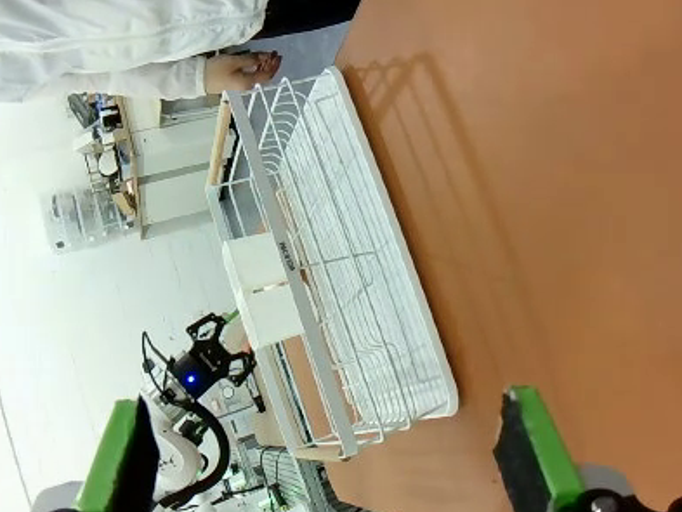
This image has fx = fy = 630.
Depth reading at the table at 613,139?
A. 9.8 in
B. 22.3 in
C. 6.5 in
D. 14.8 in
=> D
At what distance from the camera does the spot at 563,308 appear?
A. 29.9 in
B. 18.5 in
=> B
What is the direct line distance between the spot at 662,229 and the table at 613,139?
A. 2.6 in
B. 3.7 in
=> A
